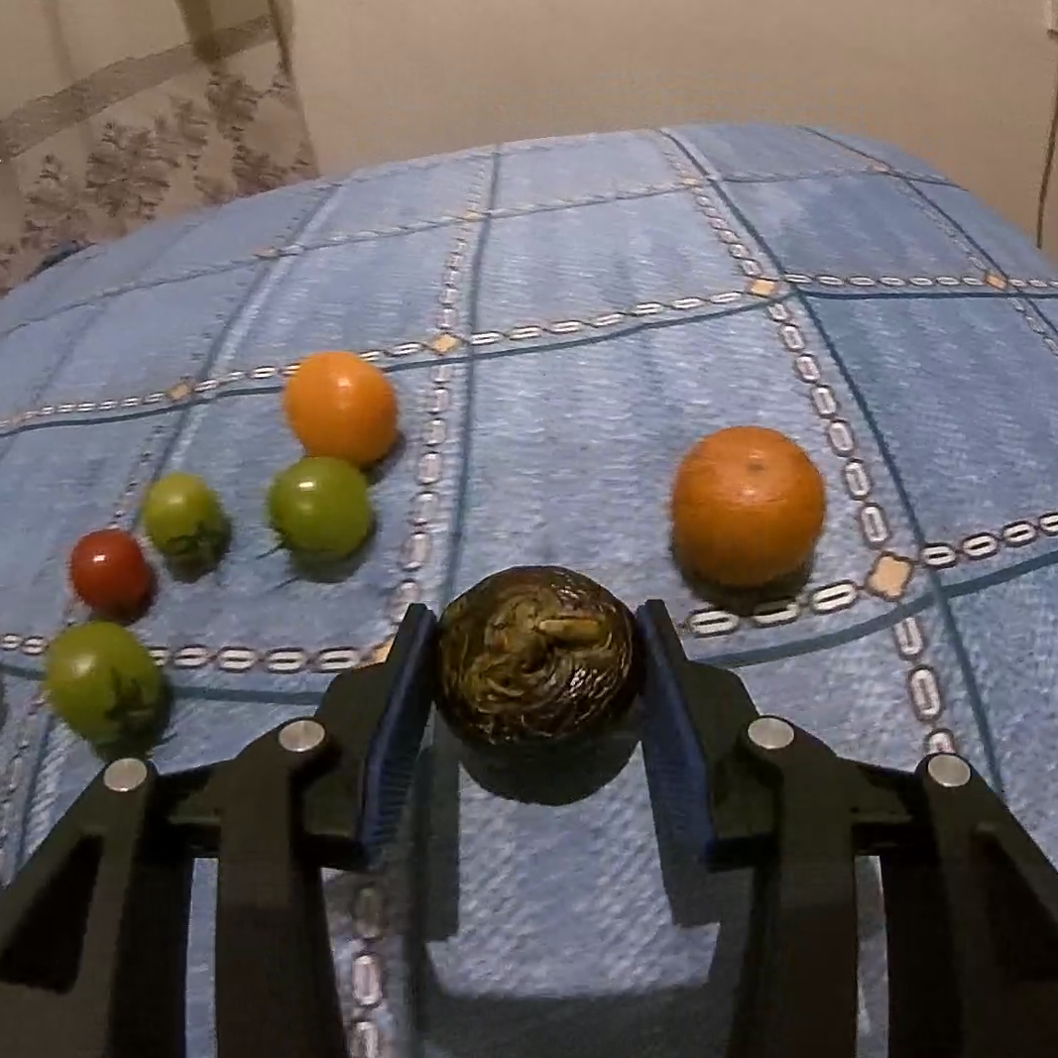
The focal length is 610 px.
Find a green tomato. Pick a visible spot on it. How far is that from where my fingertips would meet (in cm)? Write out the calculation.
Where the fingertips would meet: pixel (541, 631), depth ≈ 12.9 cm
Green tomato: pixel (318, 504), depth ≈ 15.6 cm
Ahead = object depth − fingertip depth = 15.6 − 12.9 = 2.7 cm
Right of the fingertips ≈ -5.9 cm
Down from the fingertips ≈ -2.6 cm
Distance = √(ahead² + right² + down²) = √(2.7² + (-5.9)² + (-2.6)²) = 7.0 cm
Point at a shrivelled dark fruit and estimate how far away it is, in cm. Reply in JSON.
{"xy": [538, 665], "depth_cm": 10.1}
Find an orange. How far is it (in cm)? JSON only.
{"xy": [748, 504], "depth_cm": 12.8}
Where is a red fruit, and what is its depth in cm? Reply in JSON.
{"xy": [108, 571], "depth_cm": 15.1}
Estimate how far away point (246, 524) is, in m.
0.184
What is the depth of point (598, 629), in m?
0.104
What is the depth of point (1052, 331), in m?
0.189
